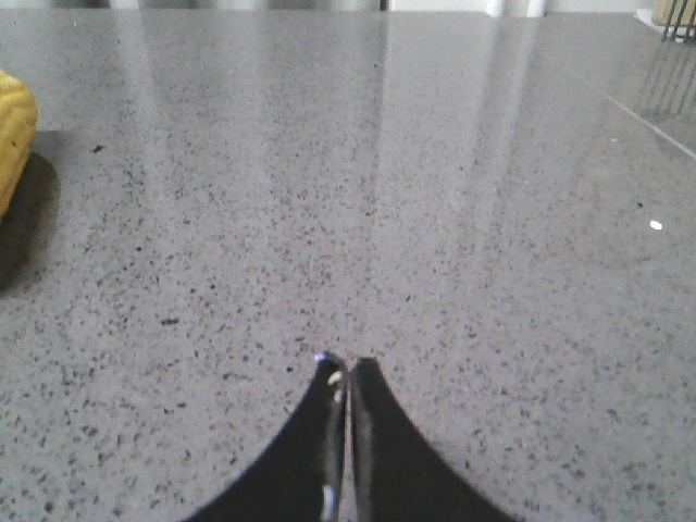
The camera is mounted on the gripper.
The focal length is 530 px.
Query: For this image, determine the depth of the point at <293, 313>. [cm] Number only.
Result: 20.1
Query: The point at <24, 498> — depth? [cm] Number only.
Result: 13.9
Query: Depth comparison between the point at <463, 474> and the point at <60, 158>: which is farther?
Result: point at <60, 158>
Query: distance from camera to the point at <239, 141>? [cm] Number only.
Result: 32.3
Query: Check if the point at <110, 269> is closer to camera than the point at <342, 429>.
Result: no
